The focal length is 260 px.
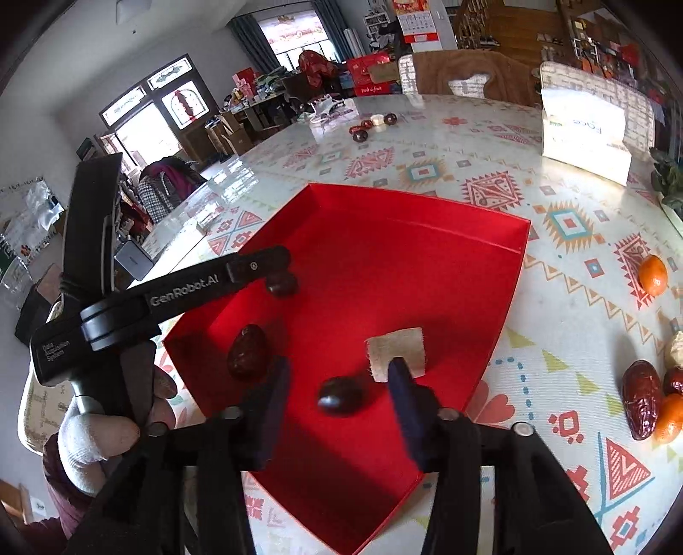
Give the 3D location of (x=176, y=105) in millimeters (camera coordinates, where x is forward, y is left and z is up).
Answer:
(3304, 3058, 3606)

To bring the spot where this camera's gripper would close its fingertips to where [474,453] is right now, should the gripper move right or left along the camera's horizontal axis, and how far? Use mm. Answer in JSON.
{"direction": "right", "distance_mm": 36}

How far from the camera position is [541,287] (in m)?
0.151

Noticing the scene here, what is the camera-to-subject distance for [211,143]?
411.5 cm

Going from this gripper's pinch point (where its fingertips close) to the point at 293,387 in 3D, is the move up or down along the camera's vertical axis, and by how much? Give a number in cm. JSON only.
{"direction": "down", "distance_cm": 2.8}

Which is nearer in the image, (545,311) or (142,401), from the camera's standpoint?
(142,401)

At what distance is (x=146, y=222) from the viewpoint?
281.9 cm

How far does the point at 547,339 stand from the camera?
0.130 meters

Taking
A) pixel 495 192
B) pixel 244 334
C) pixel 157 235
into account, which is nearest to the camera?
pixel 244 334

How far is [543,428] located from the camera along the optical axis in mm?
101

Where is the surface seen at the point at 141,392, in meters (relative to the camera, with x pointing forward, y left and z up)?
(0.107, 0.108, -0.054)

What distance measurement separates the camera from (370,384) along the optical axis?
15.6 cm

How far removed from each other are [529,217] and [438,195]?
0.100m

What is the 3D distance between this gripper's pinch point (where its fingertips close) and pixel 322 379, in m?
0.046

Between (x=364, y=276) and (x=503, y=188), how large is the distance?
187 millimetres

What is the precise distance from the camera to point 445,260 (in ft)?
0.632

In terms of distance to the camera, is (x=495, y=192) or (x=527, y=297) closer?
(x=527, y=297)

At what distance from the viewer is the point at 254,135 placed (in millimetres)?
3672

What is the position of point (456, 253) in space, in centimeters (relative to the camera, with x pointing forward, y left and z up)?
(19.2, -9.5, 3.3)

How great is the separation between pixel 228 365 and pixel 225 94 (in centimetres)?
579.7

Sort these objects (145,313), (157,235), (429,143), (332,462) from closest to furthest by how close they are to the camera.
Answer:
(145,313), (332,462), (429,143), (157,235)

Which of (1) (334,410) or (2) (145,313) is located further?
(1) (334,410)

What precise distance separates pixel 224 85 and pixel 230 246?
18.543ft

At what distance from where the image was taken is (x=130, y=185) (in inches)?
116.47

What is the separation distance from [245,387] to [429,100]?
69.9cm

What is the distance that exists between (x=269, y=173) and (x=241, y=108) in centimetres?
422.0

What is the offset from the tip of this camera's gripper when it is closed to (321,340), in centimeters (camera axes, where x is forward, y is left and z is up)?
(5.9, 1.2, 0.3)
